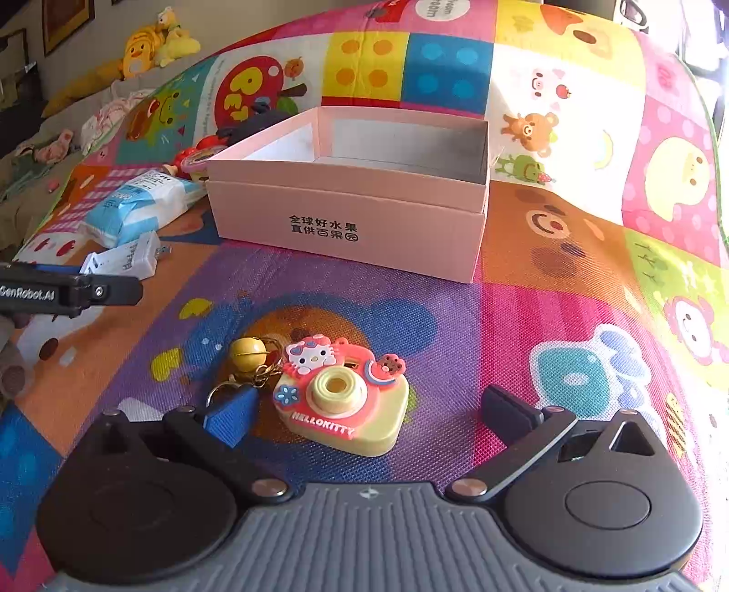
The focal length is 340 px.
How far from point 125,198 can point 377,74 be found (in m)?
0.305

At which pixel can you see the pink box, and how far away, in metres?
[351, 191], 0.194 metres

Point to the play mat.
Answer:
(569, 273)

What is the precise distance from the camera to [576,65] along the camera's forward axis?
26.3cm

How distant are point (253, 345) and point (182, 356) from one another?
48mm

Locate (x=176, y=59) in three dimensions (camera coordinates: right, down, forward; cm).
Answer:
(-73.5, -94.6, 87.2)

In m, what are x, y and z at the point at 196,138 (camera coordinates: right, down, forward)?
(-0.254, -0.249, 0.406)

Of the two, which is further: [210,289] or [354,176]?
[210,289]

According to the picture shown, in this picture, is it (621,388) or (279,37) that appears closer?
(621,388)

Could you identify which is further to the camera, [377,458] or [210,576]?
[377,458]

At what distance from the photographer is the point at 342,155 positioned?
1.217 ft

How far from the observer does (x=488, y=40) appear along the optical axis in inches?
11.17

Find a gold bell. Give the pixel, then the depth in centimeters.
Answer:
[247, 353], 16.0 centimeters

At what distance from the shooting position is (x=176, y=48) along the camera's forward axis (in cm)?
84.4

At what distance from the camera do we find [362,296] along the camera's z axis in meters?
0.205

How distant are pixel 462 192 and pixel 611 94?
0.314 meters

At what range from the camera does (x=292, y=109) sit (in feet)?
1.225

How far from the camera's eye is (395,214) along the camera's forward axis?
0.637 feet

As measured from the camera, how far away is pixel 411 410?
14.9cm

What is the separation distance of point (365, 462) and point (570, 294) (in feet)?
0.555
